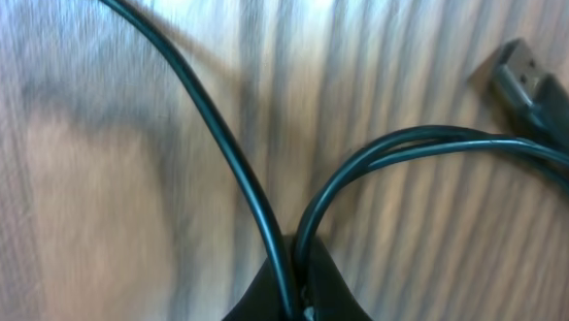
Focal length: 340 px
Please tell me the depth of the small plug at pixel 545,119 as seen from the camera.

The small plug at pixel 545,119 is at a depth of 9.1 cm.

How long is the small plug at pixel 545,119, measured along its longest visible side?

The real-world length of the small plug at pixel 545,119 comes to approximately 3.4 cm.

